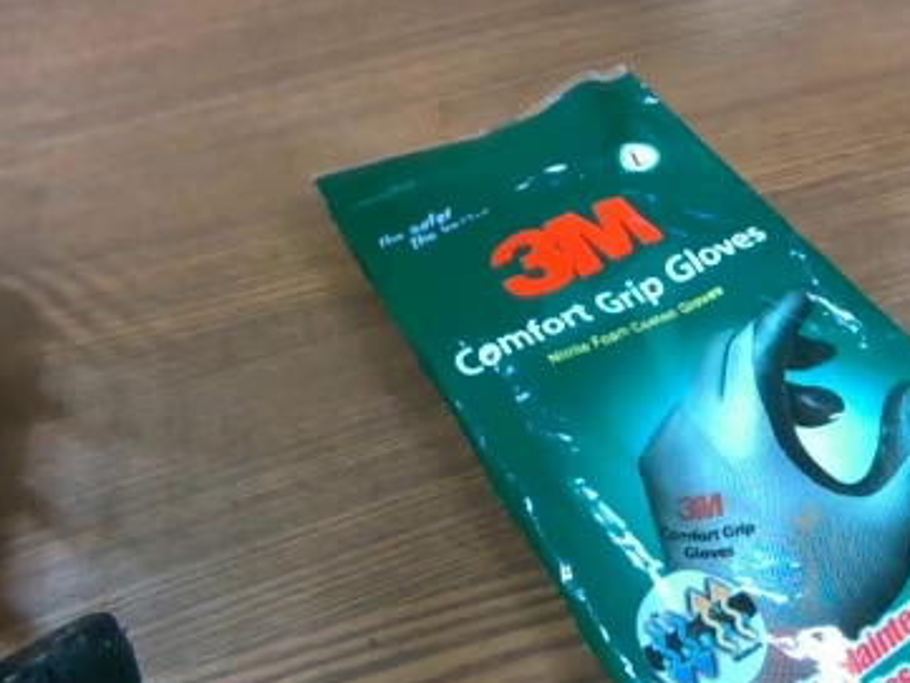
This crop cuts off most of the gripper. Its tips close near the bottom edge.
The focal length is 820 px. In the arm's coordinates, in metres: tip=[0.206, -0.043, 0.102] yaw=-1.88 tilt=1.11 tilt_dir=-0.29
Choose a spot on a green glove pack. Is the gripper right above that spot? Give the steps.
Green glove pack: pixel (792, 520)
Where the gripper would land: below the image
Offset right in the image ≈ 0.058 m
Offset up in the image ≈ 0.068 m
Image right, in the arm's axes = (cos(yaw), sin(yaw)) = (cos(-1.88), sin(-1.88)) = (-0.304, -0.953)
Image up, in the arm's axes = (-sin(yaw), cos(yaw)) = (0.953, -0.304)
Move = offset right × image right + offset up × image up = 0.058 × (-0.304, -0.953) + 0.068 × (0.953, -0.304) = (0.047, -0.076) m
Target = tip + move = (0.206, -0.043) + (0.047, -0.076) = (0.253, -0.119) m
Length of the move = √(0.047² + (-0.076)²) = 0.089 m
Lined up (within 0.02 m)? 0.089 ≥ 0.02, so no
